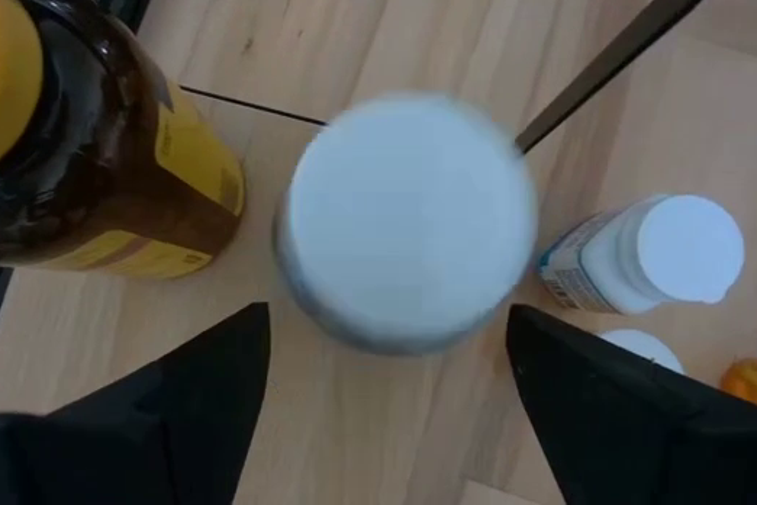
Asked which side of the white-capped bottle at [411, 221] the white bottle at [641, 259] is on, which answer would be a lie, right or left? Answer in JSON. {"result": "left"}
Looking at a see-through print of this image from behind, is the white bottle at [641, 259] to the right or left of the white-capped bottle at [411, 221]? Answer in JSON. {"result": "left"}
